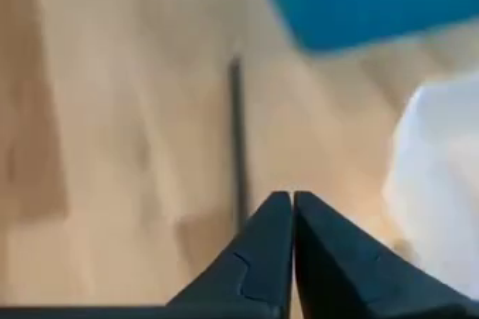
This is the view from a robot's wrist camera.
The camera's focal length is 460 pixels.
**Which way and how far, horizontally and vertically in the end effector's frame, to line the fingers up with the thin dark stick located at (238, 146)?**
Left 19 mm, then down 35 mm

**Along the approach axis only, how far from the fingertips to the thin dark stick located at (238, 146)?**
126 mm

